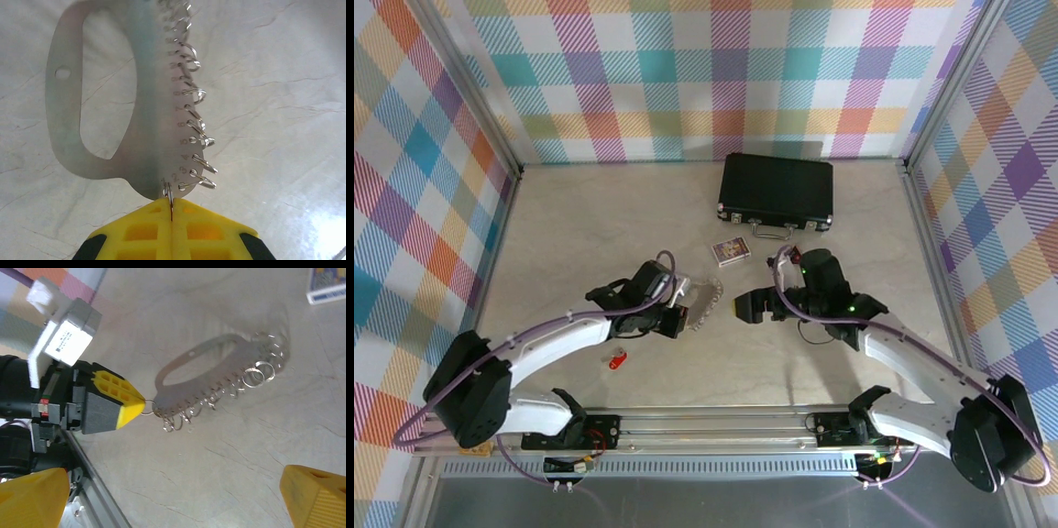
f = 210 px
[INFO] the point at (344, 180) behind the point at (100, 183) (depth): 7 centimeters
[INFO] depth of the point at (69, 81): 14 centimeters
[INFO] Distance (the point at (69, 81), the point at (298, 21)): 21 centimeters
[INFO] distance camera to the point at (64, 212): 14 centimeters
